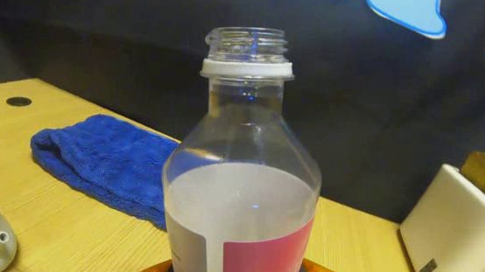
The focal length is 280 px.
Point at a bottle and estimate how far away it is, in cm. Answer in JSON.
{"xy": [241, 174], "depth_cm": 7.8}
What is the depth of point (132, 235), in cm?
25.8
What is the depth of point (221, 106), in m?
0.083
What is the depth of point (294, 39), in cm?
42.3
